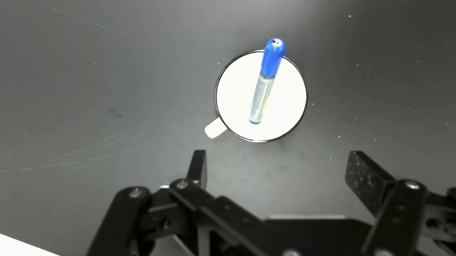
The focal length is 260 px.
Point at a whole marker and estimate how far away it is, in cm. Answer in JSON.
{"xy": [274, 49], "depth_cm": 23.5}
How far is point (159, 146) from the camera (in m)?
0.386
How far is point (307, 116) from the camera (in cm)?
35.0
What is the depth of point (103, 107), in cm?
38.7
